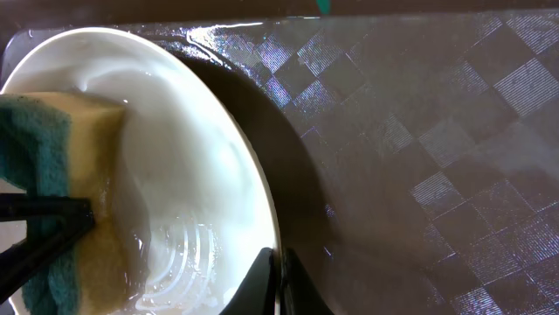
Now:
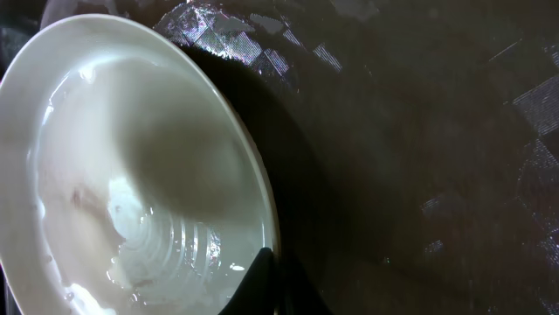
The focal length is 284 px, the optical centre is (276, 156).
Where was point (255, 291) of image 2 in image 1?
on the gripper
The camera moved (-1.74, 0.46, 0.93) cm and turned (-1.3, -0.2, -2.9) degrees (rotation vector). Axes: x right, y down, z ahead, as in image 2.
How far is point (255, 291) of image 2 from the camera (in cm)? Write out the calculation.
In image 1: it moves with the camera, so can't triangulate
Depth ≈ 6.4 cm
